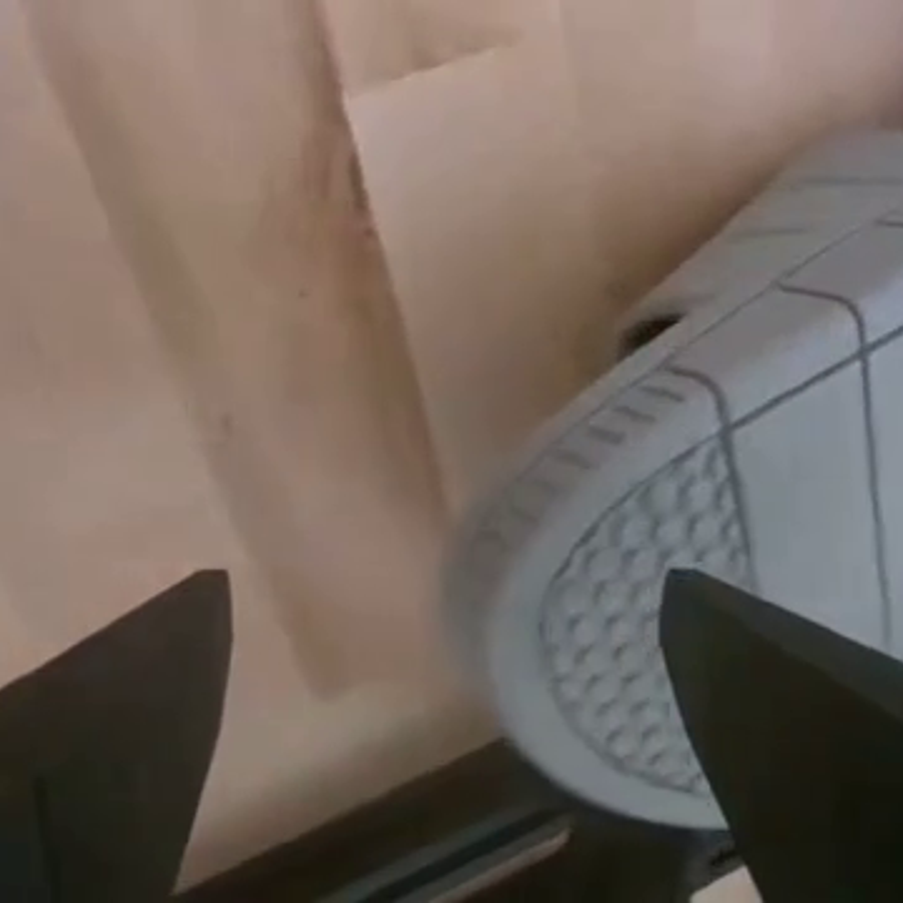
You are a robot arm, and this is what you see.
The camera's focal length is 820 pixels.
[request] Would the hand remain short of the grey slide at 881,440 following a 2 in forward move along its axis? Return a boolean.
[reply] false
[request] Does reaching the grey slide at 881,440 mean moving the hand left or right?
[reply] right
